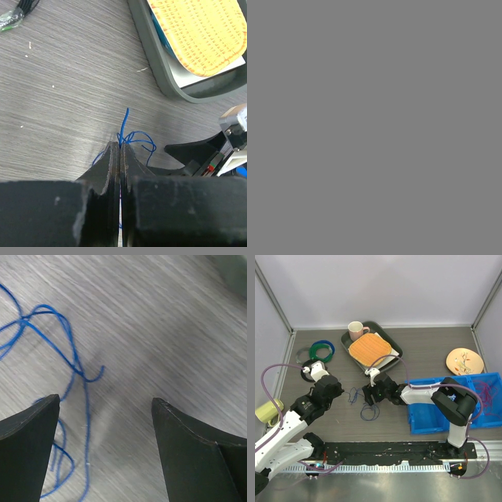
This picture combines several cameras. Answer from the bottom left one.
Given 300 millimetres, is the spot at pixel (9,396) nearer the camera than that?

yes

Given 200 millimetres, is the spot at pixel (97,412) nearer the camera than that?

yes

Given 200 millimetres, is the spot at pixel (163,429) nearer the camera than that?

yes

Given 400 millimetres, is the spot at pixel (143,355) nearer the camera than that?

yes

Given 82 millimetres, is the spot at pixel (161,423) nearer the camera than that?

no

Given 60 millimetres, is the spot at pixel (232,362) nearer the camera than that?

no

